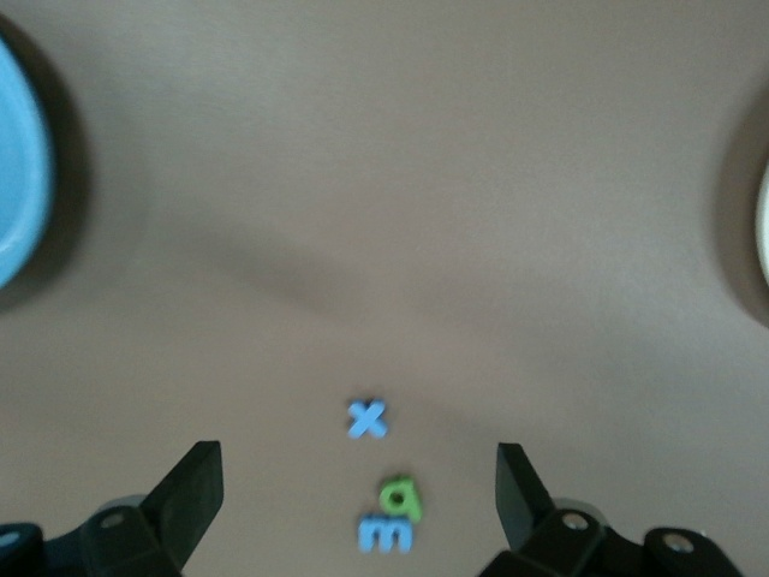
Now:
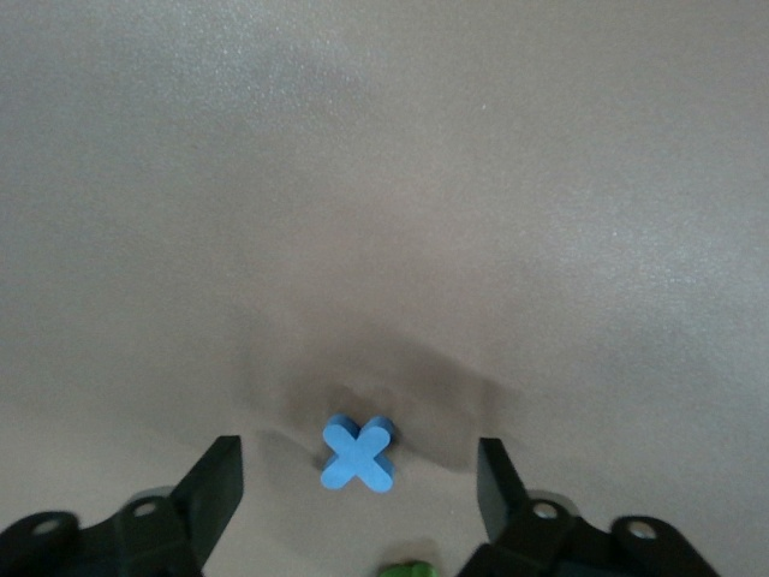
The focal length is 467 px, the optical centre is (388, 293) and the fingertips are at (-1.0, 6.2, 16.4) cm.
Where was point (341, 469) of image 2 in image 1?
[357, 427]
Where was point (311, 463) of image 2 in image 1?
[339, 427]
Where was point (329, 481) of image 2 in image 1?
[352, 434]
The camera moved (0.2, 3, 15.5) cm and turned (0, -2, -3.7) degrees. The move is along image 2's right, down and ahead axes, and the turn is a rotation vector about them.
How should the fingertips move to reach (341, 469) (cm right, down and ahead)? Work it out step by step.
Same point in image 1: (357, 427)
Lens distortion: small
Corrected for the turn = (357, 427) rotated by (0, 2, 3.7) degrees = (365, 425)
Disparity in y = 425 - 469 = -44 px
Pixels from centre = 425 - 293 = 132 px
Depth = (focal length * move down - pixels from centre * move ahead) / disparity = (467 * 3 - 132 * 15.5) / (-44) = (1401 - 2046) / (-44) = -645 / (-44) = 14.7 cm
Right of the camera = (x - centre x) * depth / focal length = (341 - 388) * 14.7 / 467 = -1.5 cm
Down from the camera = (y - centre y) * depth / focal length = (469 - 293) * 14.7 / 467 = 5.5 cm
From the fingertips = (right, down, depth) - fingertips = (-1.5, 5.5, 14.7) - (-1.0, 6.2, 16.4) = (-0.5, -0.7, -1.7) cm
Is that point where the fingertips would close? yes
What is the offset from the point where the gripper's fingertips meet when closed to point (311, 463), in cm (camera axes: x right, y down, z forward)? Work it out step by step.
Same point in image 1: (339, 427)
Lens distortion: small
Corrected for the turn = (339, 427) rotated by (0, 2, 3.7) degrees = (347, 424)
Disparity in y = 424 - 463 = -39 px
Pixels from centre = 424 - 293 = 131 px
Depth = (focal length * move down - pixels from centre * move ahead) / disparity = (467 * 3 - 131 * 15.5) / (-39) = (1401 - 2030.5) / (-39) = -629.5 / (-39) = 16.1 cm
Right of the camera = (x - centre x) * depth / focal length = (311 - 388) * 16.1 / 467 = -2.7 cm
Down from the camera = (y - centre y) * depth / focal length = (463 - 293) * 16.1 / 467 = 5.9 cm
From the fingertips = (right, down, depth) - fingertips = (-2.7, 5.9, 16.1) - (-1.0, 6.2, 16.4) = (-1.7, -0.3, -0.3) cm
Is that point where the fingertips would close? yes
